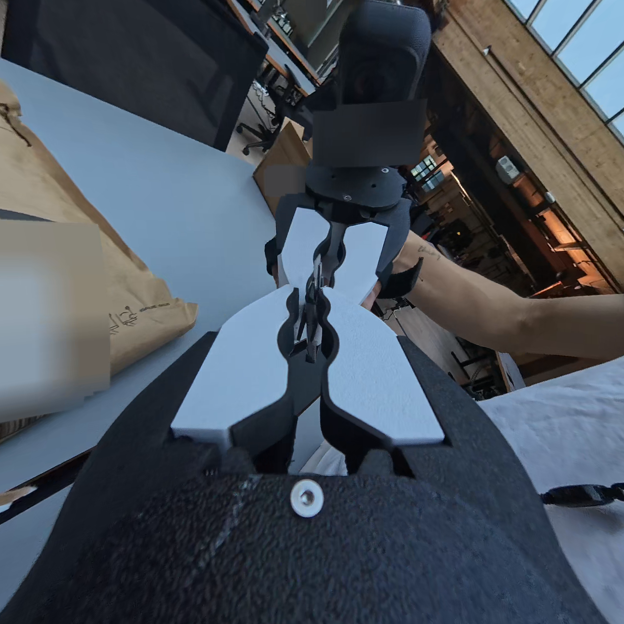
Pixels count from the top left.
The distance from the camera to the spot at pixel (406, 374) is 8 centimeters.
The distance separating the spot at pixel (606, 132) and the spot at pixel (372, 247) is roughly 792 centimeters.
The actual distance between the spot at pixel (572, 557) and the spot at pixel (132, 71) is close to 93 centimeters.
Straight-line distance, the spot at pixel (274, 605) to the spot at pixel (406, 374): 6 centimeters.
Comparing the spot at pixel (572, 557) with the spot at pixel (606, 132), the object at greater depth is the spot at pixel (606, 132).
